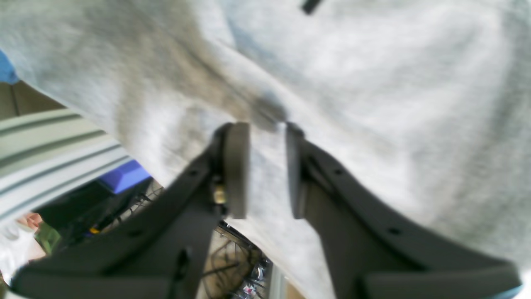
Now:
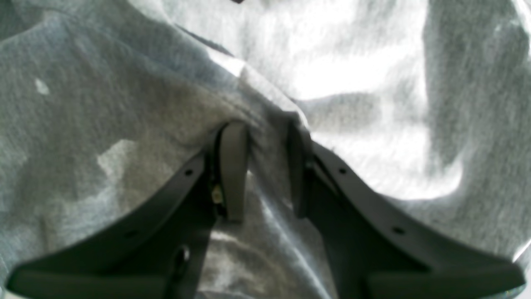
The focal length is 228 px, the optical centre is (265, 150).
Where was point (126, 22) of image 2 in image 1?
moved
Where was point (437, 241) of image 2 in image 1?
on the gripper
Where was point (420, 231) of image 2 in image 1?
on the gripper
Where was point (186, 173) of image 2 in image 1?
on the gripper
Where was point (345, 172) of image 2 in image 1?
on the gripper
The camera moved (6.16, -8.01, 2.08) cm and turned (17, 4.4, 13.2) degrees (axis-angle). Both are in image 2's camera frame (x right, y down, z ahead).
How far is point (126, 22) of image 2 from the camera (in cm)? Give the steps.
Same point in image 1: it moved, so can't triangulate
Estimated depth ≈ 9.8 cm
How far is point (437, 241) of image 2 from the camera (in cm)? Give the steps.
Same point in image 1: it moves with the camera, so can't triangulate
Estimated depth ≈ 5.3 cm
